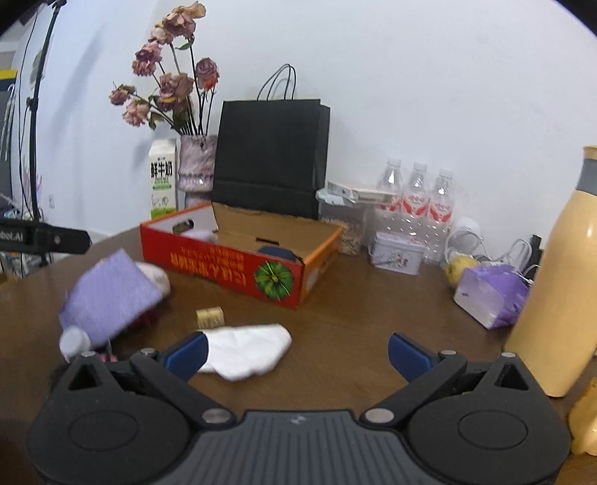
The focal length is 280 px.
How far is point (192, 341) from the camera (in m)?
0.11
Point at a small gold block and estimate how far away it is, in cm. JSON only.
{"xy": [210, 317], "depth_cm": 31.2}
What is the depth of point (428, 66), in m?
0.47
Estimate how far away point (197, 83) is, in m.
0.48
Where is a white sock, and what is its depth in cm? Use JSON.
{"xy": [248, 351], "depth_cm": 27.4}
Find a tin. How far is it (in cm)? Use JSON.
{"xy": [397, 252], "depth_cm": 52.7}
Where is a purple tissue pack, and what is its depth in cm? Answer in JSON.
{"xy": [489, 295], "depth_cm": 36.3}
